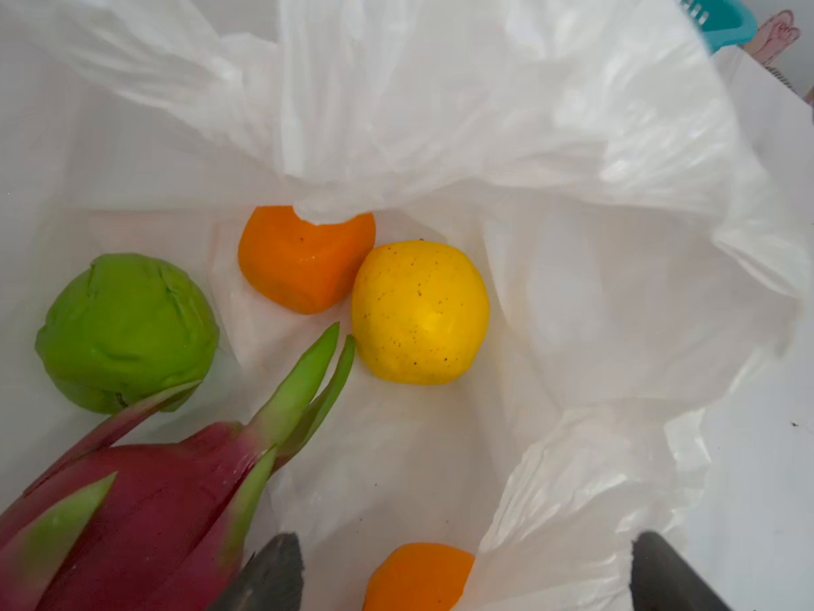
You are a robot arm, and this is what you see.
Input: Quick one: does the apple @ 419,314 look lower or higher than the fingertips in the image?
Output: higher
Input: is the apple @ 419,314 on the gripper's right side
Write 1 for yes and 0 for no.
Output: 0
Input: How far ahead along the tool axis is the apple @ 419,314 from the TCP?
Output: 131 millimeters
